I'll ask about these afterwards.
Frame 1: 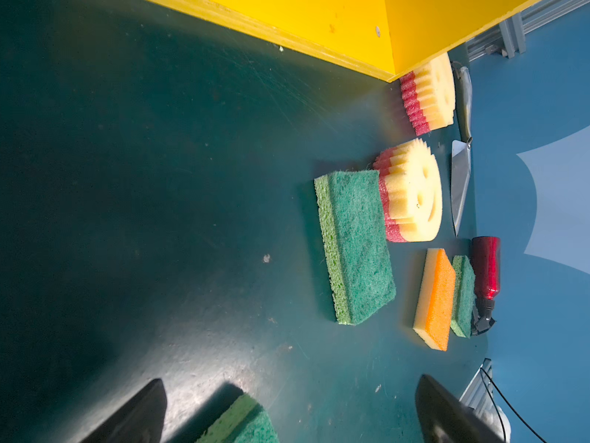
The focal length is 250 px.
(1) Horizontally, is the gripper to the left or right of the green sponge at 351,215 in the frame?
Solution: left
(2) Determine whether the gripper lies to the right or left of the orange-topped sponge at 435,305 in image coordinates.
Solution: left
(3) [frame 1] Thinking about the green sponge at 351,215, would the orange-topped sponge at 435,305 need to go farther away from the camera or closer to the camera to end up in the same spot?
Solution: closer
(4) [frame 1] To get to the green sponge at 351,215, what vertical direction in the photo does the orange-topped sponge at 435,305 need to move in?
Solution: up
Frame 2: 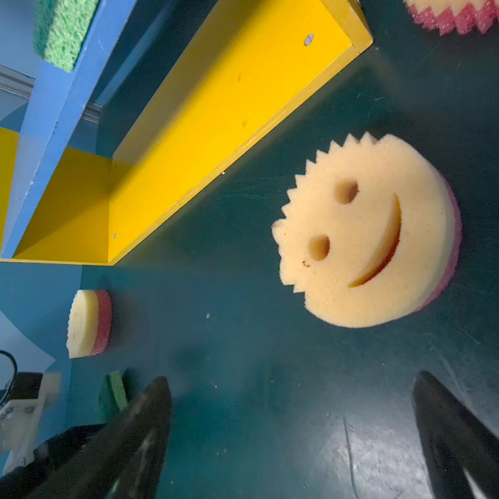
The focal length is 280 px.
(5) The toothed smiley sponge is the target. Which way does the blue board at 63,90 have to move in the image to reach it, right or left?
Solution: right
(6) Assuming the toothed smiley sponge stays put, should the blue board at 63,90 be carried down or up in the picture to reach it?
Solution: down
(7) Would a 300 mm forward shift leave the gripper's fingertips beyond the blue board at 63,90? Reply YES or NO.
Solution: YES
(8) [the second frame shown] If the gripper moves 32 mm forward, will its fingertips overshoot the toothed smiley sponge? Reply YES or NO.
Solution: NO
